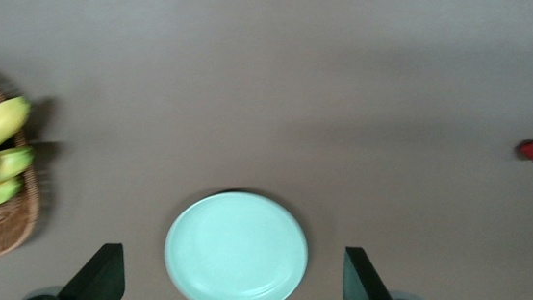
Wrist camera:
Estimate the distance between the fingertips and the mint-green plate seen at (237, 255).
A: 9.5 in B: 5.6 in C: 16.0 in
C: 16.0 in
